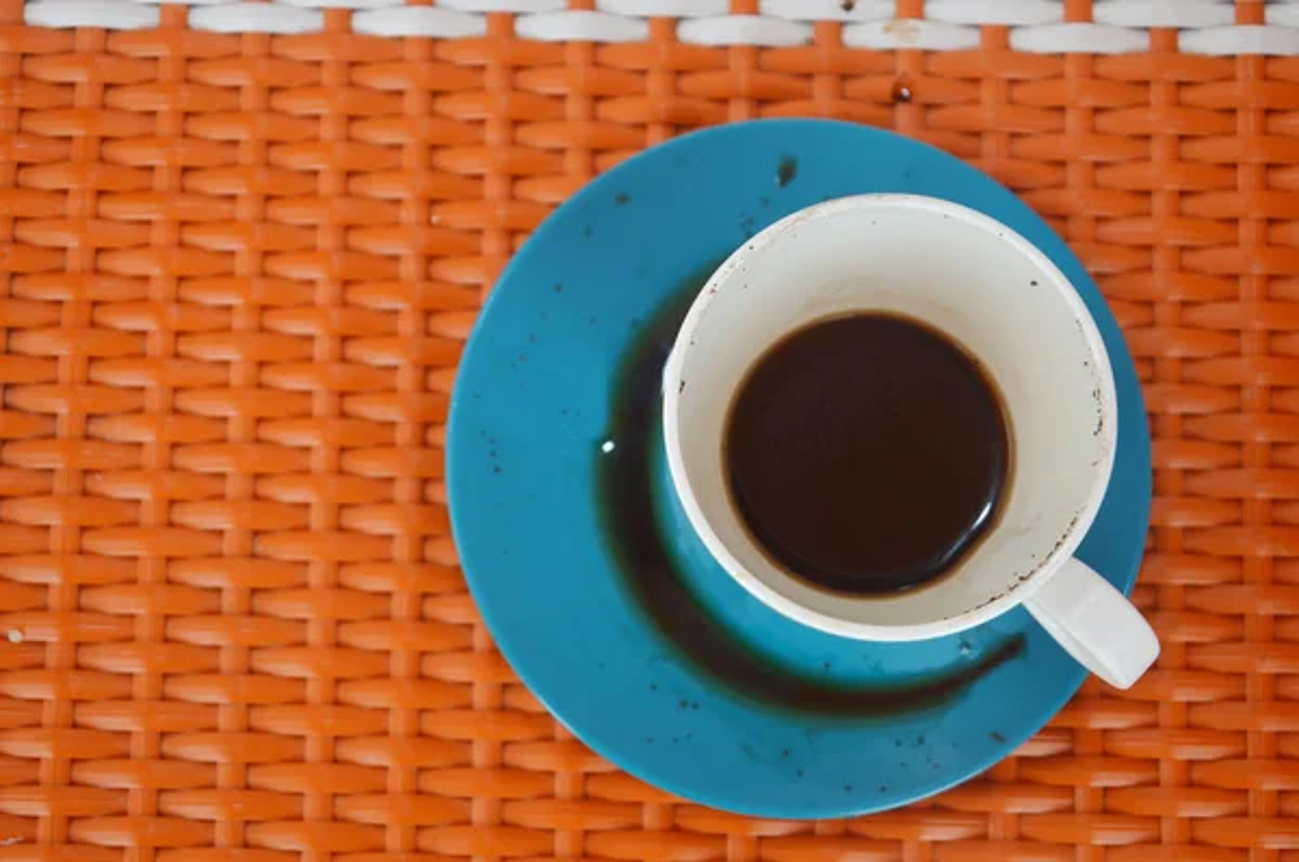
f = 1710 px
depth reading for the blue saucer - 34.9 cm
the white coffee cup aperture needed - 8.4 cm
direct distance the white coffee cup at (1001,338)–the saucer rim at (602,730) - 11.1 cm
the white coffee cup camera distance - 33.8 cm
true width of the blue saucer - 14.1 cm
camera depth of the cup rim at (802,609) - 29.9 cm
the black coffee grip opening - 5.7 cm
